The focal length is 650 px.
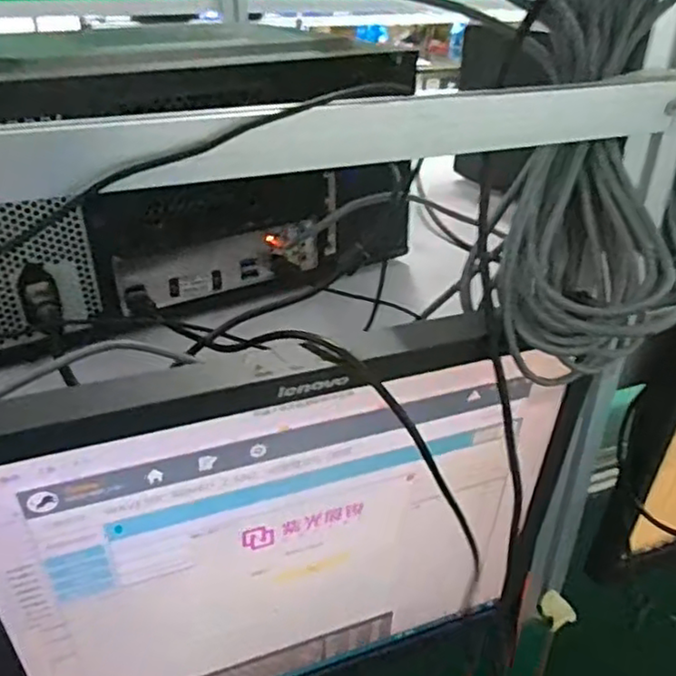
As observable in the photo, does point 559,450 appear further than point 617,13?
Yes

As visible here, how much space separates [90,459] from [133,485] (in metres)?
0.027

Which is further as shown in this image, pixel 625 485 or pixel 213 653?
pixel 625 485

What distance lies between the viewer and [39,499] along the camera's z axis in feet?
0.996

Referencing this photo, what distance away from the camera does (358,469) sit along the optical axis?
1.242 feet

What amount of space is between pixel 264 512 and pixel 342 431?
67mm

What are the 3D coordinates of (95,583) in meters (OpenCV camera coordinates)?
(-0.131, 0.134, 0.348)

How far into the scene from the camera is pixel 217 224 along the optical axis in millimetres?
469

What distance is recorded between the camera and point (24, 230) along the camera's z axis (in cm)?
39.7

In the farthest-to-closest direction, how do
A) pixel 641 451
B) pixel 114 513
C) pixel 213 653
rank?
pixel 641 451 → pixel 213 653 → pixel 114 513

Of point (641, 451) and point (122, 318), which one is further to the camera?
point (641, 451)

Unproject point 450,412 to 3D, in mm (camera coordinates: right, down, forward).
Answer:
(66, 45, 378)

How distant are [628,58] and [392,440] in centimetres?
23.7

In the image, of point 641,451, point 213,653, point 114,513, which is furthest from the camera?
point 641,451

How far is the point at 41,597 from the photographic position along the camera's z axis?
337 millimetres

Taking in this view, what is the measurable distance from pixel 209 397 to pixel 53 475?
0.261 ft

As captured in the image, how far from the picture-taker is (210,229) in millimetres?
468

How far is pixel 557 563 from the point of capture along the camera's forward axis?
0.526 m

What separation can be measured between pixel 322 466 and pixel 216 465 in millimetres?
63

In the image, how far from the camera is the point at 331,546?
40.7cm

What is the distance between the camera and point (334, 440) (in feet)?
1.169

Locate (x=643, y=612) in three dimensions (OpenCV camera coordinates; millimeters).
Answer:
(380, 345, 795)

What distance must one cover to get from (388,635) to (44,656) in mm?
245
